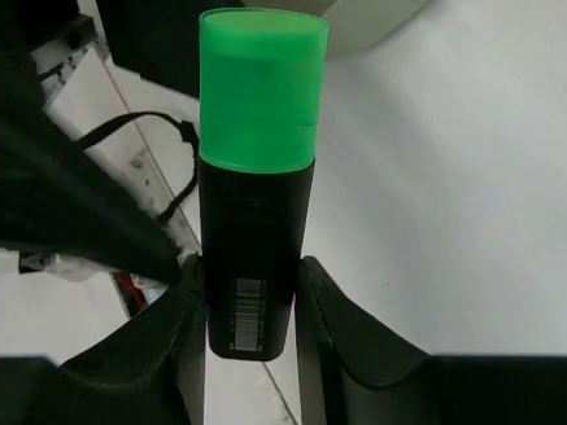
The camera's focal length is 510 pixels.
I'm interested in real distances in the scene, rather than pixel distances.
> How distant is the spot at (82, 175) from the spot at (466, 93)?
about 34 cm
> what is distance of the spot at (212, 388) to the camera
about 48 cm
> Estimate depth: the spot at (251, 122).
about 11 cm
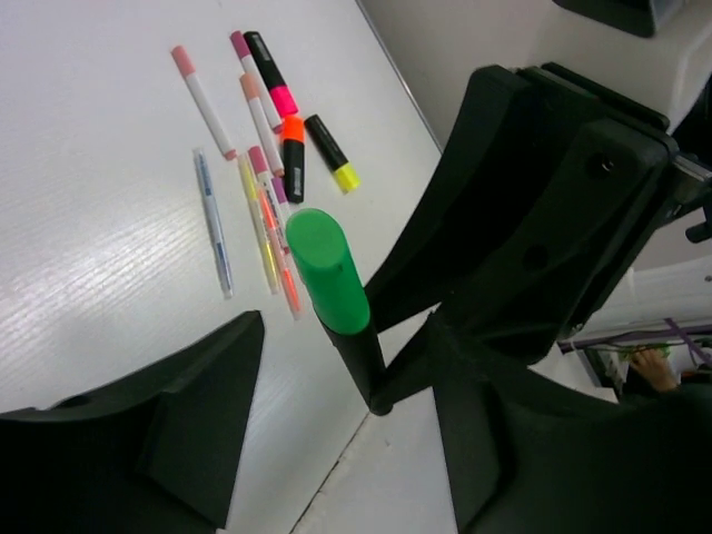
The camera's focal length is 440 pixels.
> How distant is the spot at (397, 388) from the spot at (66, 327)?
about 28 cm
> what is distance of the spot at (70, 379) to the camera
about 32 cm
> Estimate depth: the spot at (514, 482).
about 6 cm
